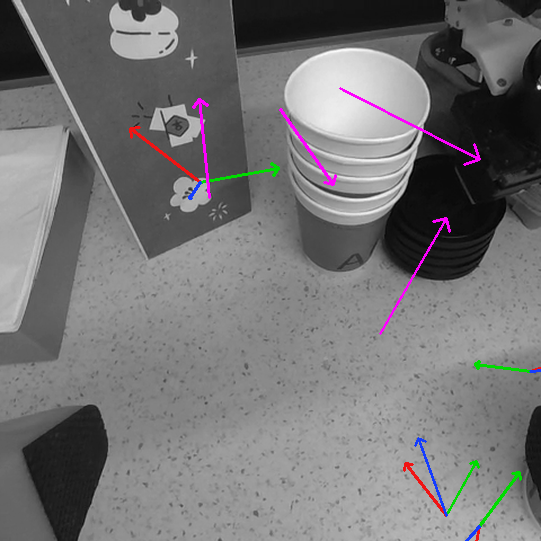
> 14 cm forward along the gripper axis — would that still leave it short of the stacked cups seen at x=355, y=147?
yep
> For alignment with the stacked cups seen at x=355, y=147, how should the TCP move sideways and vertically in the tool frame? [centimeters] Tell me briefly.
Move 2.1 cm to the right and 2.2 cm up.
